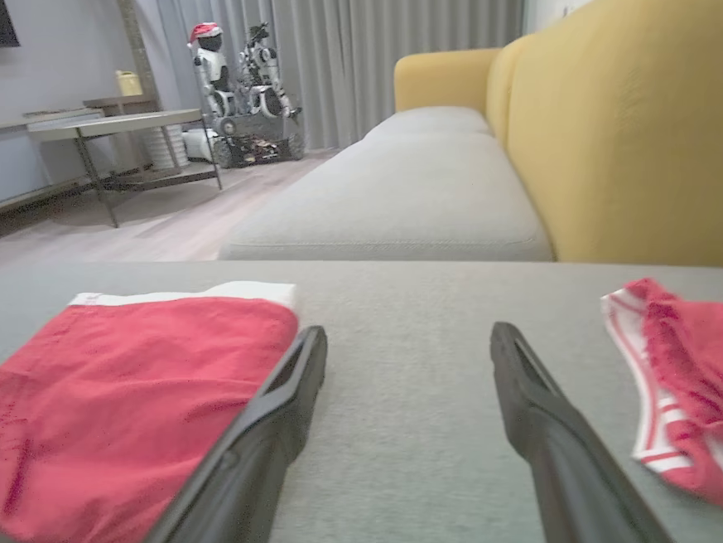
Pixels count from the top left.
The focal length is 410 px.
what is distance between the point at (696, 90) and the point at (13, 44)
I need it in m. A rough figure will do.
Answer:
3.24 meters
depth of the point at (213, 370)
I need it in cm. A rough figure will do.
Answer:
23 centimeters
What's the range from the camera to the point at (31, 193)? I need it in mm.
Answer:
2256 millimeters
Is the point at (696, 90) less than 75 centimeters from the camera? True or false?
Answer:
True
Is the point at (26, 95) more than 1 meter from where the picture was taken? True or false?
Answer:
True
